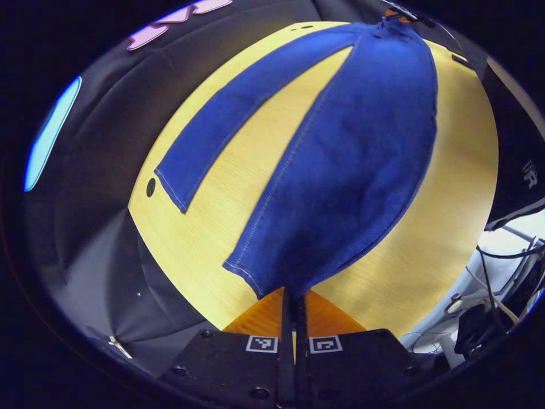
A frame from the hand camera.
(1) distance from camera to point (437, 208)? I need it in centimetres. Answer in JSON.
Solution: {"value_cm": 13.8}
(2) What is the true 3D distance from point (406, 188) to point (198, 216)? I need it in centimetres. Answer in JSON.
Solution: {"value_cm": 28.7}
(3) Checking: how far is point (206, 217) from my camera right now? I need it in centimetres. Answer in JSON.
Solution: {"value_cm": 26.4}
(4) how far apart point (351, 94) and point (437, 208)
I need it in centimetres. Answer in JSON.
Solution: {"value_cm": 21.1}
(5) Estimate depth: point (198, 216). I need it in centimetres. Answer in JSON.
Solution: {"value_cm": 27.2}
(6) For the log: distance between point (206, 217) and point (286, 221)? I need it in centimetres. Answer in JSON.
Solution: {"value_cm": 13.1}
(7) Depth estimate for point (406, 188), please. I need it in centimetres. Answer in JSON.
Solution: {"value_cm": 15.0}
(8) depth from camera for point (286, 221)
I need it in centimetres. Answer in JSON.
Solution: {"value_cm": 20.6}
